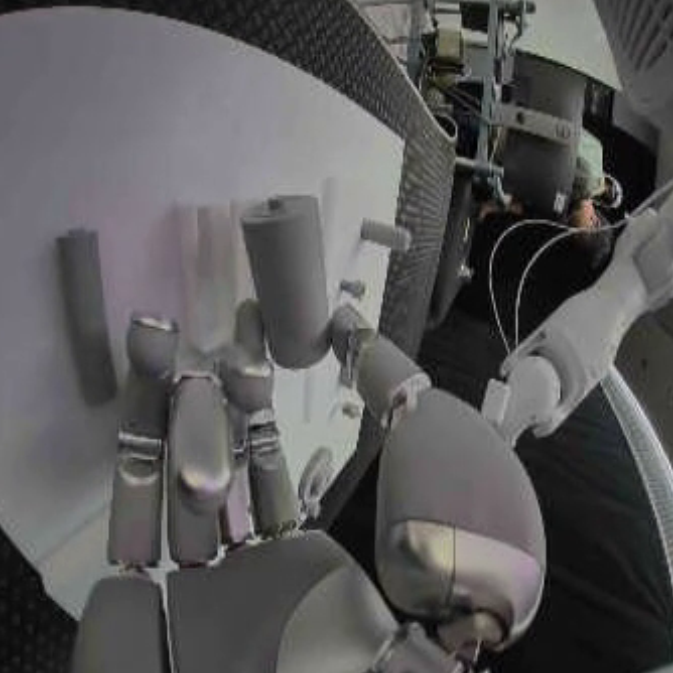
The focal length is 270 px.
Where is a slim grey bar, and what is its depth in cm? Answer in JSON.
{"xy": [85, 313], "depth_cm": 8.3}
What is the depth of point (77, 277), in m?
0.08
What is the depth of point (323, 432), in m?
0.31
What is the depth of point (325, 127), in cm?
15.5
